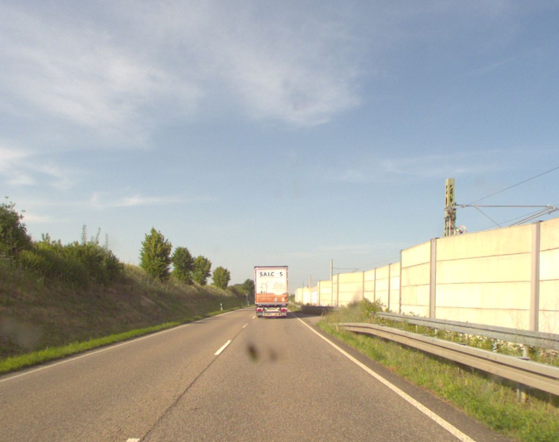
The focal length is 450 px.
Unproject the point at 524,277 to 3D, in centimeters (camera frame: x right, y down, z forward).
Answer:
(872, 206, 1633)

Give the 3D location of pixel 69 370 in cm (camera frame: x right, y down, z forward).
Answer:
(-460, 319, 932)

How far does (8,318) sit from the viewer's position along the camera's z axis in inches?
621

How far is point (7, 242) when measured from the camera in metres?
22.6

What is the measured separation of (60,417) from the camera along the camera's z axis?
5.45 meters

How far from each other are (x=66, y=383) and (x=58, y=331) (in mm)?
10721

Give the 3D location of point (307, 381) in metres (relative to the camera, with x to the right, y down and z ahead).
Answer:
(0.52, 2.93, 8.03)

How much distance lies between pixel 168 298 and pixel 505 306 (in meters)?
34.9

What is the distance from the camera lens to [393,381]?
791 cm

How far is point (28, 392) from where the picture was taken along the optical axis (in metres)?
6.99

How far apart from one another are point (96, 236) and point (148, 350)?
69.2ft

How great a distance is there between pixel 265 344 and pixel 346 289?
3454 centimetres

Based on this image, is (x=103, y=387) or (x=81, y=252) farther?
(x=81, y=252)

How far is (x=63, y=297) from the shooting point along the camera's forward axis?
22.4m

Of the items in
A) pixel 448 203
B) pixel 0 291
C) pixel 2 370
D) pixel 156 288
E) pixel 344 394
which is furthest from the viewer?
pixel 156 288

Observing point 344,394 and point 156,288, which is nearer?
point 344,394

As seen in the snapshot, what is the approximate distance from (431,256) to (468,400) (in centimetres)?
1550

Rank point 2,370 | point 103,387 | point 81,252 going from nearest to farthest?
point 103,387 → point 2,370 → point 81,252

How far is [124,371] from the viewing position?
919 centimetres

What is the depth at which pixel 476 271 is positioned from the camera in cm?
1836

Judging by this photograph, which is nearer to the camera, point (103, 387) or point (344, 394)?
point (344, 394)

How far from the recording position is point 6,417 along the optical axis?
5441 mm

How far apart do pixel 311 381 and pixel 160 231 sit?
48.2 metres
